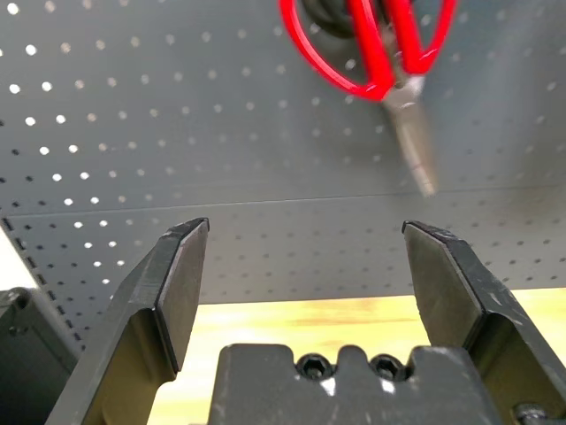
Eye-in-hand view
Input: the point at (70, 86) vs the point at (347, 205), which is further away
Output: The point at (347, 205).
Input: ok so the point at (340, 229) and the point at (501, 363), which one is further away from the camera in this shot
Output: The point at (340, 229).
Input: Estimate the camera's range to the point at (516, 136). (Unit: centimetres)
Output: 26.5cm.
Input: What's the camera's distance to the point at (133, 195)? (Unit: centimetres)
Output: 29.6cm.
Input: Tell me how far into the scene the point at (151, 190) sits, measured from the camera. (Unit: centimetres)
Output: 29.3cm.
